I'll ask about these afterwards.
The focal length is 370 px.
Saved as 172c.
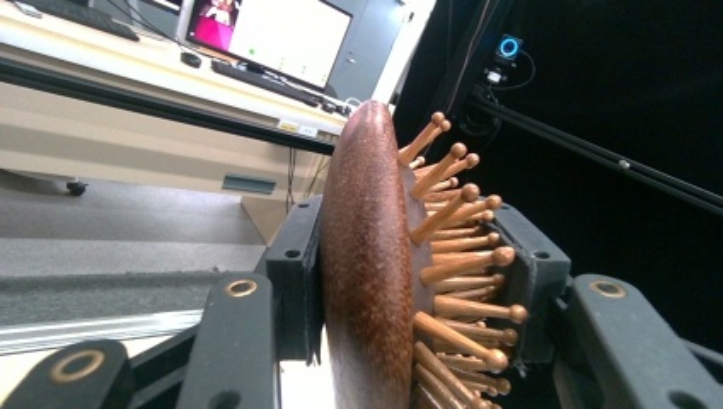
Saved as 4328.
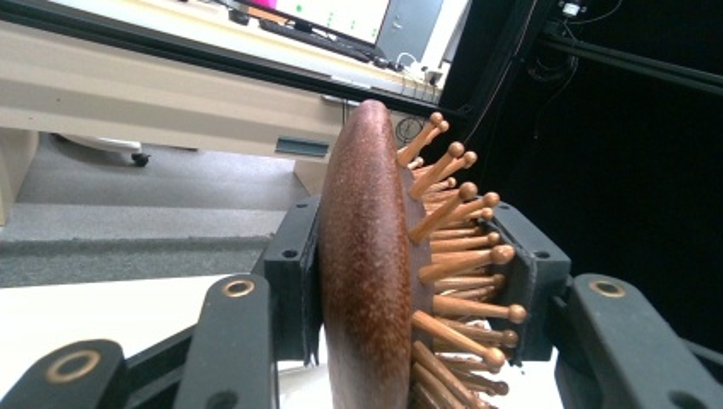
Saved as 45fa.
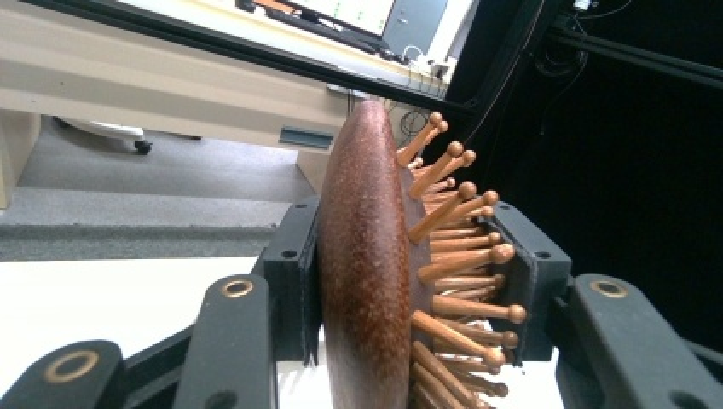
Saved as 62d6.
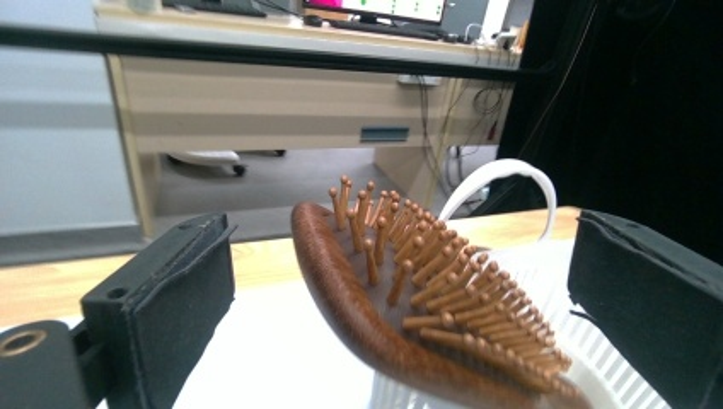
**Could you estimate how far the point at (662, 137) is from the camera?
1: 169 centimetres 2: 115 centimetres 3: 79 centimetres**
2

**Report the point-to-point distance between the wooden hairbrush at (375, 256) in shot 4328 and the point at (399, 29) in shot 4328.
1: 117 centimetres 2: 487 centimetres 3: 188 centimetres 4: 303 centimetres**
2

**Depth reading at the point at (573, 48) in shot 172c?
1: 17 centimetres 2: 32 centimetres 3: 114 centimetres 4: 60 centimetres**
3

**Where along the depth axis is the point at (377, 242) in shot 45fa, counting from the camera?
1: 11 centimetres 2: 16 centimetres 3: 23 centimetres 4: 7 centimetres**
4

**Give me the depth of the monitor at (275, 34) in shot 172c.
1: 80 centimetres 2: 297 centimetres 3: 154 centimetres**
3

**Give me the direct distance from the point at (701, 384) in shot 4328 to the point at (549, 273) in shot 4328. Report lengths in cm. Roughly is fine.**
3 centimetres

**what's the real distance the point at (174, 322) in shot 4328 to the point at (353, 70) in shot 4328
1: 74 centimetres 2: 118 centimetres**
2

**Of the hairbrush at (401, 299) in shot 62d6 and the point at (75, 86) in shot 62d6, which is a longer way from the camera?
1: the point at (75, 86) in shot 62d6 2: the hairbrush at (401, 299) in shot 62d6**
1

